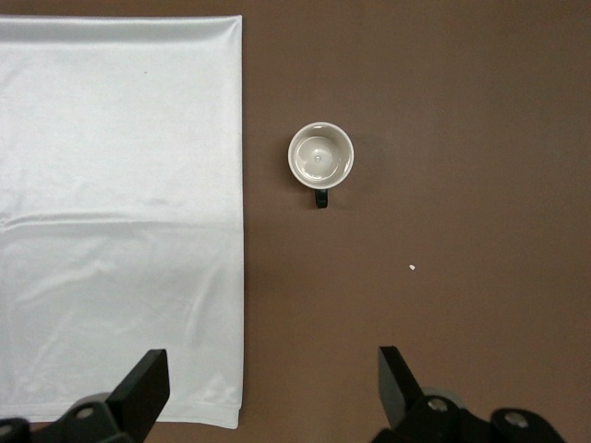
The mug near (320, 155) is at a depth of 58.9 centimeters.
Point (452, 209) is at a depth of 60.2 centimeters.
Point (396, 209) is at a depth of 60.4 centimeters.
